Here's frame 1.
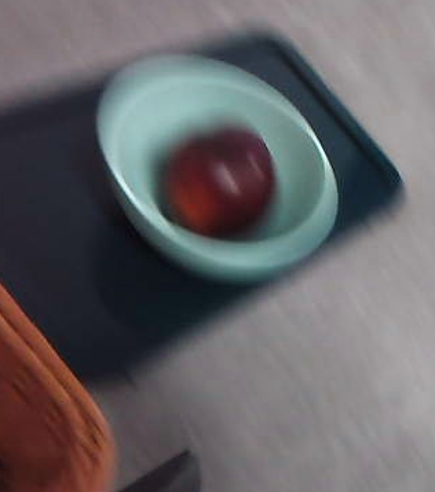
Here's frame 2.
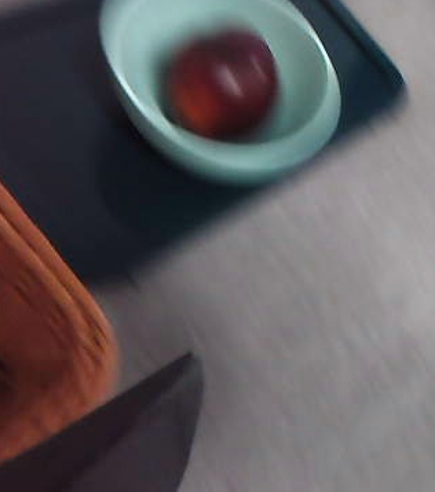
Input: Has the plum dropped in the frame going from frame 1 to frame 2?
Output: No
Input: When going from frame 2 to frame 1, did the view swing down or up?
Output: Up
